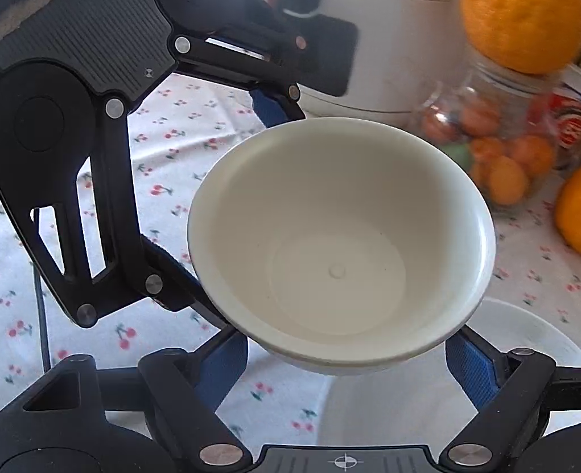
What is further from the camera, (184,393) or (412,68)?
(412,68)

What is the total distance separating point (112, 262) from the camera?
0.136 meters

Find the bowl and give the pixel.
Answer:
(340, 234)

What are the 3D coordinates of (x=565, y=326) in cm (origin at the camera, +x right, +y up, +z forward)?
(20.6, -7.0, 26.8)

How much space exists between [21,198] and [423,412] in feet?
0.720

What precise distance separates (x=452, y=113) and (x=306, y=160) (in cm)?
21.5

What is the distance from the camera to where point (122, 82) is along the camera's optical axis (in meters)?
0.132

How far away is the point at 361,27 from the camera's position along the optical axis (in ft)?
1.056

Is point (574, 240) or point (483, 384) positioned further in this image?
point (574, 240)

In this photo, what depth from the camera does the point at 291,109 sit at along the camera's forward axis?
7.52 inches

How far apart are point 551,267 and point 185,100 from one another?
15.19 inches

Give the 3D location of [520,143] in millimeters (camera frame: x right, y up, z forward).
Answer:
(182, 74, 298)

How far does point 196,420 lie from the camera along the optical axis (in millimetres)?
68

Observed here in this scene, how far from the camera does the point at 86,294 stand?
0.413 feet

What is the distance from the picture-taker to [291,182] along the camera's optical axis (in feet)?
0.496

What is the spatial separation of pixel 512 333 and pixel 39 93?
0.261 metres

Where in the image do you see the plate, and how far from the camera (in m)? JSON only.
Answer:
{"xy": [538, 337], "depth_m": 0.218}

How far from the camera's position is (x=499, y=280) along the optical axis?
29.4cm

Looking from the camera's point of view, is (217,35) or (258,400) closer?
(217,35)
